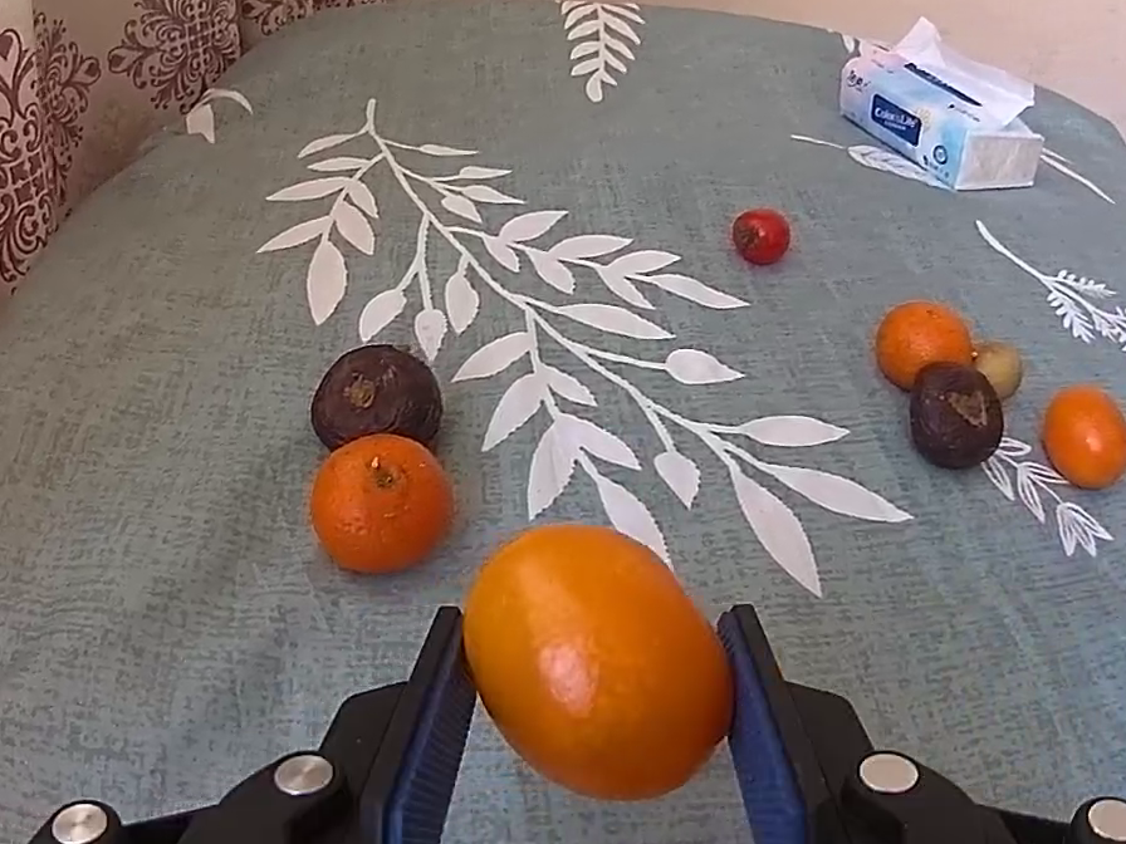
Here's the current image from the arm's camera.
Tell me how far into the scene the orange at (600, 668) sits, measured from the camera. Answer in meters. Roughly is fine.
approximately 0.10 meters
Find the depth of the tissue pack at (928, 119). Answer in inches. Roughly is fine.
approximately 17 inches
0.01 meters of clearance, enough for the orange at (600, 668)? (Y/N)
N
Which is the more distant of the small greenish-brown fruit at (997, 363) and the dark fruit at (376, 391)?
the small greenish-brown fruit
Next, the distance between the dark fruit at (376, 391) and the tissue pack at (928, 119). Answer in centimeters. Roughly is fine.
approximately 39 centimeters
